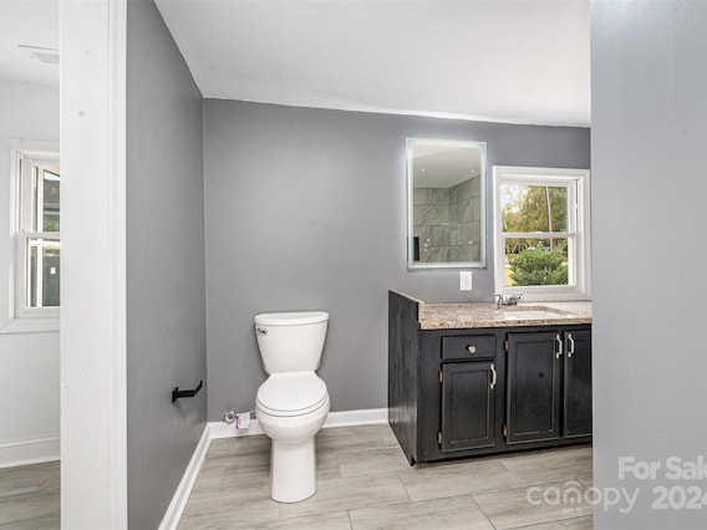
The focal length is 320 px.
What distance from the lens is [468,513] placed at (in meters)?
1.49

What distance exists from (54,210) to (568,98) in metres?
3.49

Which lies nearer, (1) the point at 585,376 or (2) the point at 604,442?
(2) the point at 604,442

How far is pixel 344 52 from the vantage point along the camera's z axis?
169 centimetres

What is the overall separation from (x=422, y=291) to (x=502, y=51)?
5.08 feet

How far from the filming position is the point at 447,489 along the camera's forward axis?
1652 mm

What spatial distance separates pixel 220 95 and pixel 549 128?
256 centimetres

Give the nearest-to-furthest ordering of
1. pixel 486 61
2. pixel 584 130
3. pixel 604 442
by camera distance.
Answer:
pixel 604 442, pixel 486 61, pixel 584 130

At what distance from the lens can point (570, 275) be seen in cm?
274

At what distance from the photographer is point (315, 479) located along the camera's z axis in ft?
5.51

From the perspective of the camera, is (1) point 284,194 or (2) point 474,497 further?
(1) point 284,194

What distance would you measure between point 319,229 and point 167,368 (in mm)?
1264

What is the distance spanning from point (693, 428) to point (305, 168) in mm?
2153

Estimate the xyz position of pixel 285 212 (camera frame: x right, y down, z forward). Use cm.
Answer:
(-48, -37, 222)

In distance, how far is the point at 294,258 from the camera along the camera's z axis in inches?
88.0

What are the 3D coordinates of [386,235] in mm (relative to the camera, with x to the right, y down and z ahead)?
(241, -217, 2352)

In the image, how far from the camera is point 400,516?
57.7 inches

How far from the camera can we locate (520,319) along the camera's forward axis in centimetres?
191

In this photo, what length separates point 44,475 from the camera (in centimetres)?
172

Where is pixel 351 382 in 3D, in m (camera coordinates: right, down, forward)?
(-0.02, 0.86, 2.31)

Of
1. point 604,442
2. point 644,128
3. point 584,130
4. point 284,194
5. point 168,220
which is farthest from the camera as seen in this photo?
point 584,130

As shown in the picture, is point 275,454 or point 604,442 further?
point 275,454

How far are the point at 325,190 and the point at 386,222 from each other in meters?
0.50
